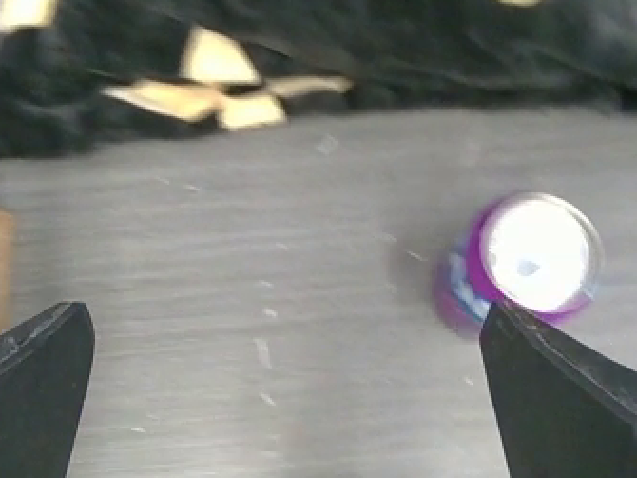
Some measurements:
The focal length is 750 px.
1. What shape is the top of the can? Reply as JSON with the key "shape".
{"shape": "round"}
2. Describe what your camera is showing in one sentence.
A purple can with a silvery top stands on a grey surface between the dark gripper fingers, with crumpled black material and pale yellowish pieces along the far side.
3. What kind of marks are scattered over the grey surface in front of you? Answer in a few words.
Small pale specks and streaks
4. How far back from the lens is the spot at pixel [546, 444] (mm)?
115 millimeters
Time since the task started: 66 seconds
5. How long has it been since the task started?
It has been 66 seconds since the task started.
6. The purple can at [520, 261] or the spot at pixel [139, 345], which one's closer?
the purple can at [520, 261]
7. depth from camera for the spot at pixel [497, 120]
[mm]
481 millimeters
